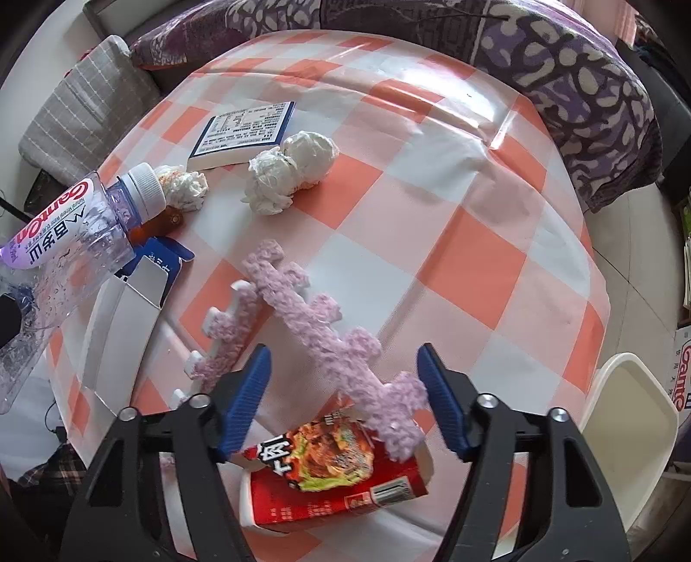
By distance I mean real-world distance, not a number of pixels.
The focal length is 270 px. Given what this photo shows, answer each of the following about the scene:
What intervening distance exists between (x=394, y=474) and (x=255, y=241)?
158 mm

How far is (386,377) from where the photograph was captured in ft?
0.445

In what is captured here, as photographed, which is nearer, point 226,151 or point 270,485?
point 270,485

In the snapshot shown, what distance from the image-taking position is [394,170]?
17.0 centimetres

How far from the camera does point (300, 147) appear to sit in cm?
14.8

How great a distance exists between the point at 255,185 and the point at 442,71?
0.775 feet

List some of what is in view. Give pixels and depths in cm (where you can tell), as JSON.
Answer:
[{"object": "purple foam strip", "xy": [319, 329], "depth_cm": 12.4}, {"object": "opened white carton", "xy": [125, 320], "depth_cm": 14.5}, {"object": "bottle", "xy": [64, 242]}, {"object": "white bin", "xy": [630, 432]}, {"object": "red noodle cup", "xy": [336, 476], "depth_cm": 8.3}]

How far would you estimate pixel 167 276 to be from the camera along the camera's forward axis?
0.153 meters

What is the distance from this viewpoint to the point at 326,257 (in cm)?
16.0

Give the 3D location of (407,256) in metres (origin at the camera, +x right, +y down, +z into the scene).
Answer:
(0.036, -0.015, 0.152)

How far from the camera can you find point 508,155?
165 millimetres

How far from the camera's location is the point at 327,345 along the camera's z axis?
0.118 metres

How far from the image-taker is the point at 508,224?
0.148 meters

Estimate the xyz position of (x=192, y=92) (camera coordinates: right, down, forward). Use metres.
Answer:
(-0.216, -0.268, 0.257)

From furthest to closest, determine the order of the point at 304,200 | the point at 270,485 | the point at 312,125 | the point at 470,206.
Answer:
the point at 312,125 > the point at 304,200 > the point at 470,206 > the point at 270,485

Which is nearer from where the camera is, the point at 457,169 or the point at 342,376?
the point at 342,376

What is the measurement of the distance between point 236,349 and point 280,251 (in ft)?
0.212

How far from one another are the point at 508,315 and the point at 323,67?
285mm
